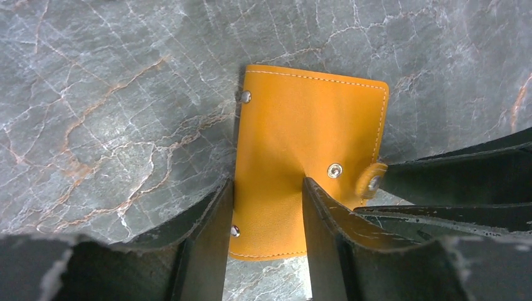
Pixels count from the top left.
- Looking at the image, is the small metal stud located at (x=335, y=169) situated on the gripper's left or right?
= right
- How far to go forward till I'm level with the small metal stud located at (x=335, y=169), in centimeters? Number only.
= 1.0
